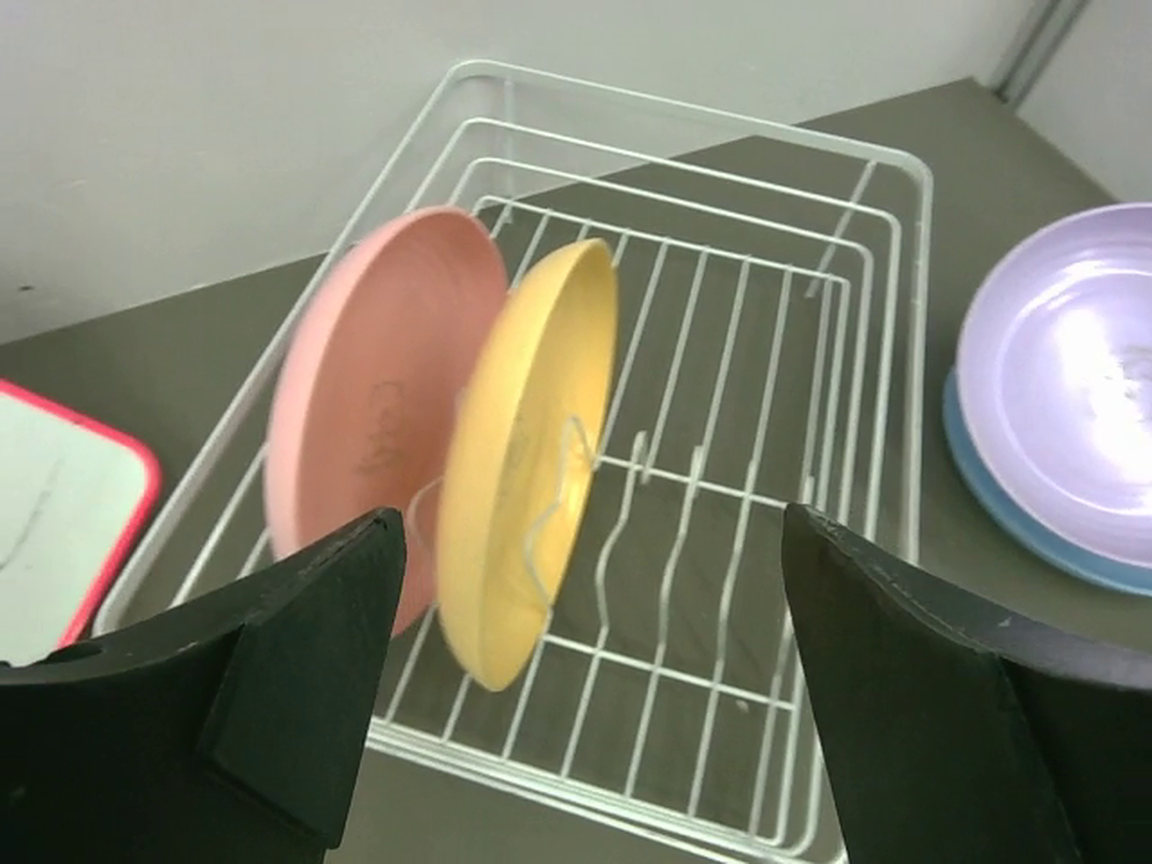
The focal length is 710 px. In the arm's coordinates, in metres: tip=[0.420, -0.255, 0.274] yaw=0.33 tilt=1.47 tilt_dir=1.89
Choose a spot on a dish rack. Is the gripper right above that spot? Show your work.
Dish rack: at (756, 540)
Where the gripper would land: (566, 742)
Gap right in the image ~ 0.111 m
Gap up in the image ~ 0.113 m
Image right, in the arm's axes = (cos(yaw), sin(yaw)) = (cos(0.33), sin(0.33)) = (0.946, 0.324)
Image up, in the arm's axes = (-sin(yaw), cos(yaw)) = (-0.324, 0.946)
Move = gap right * image right + gap up * image up = 0.111 * (0.946, 0.324) + 0.113 * (-0.324, 0.946) = (0.068, 0.143) m
Goal = tip + move = (0.420, -0.255) + (0.068, 0.143) = (0.488, -0.112) m
Length of the move = sqrt(0.068**2 + 0.143**2) = 0.158 m
Lined up (within 0.02 m)? 0.158 >= 0.02, so no
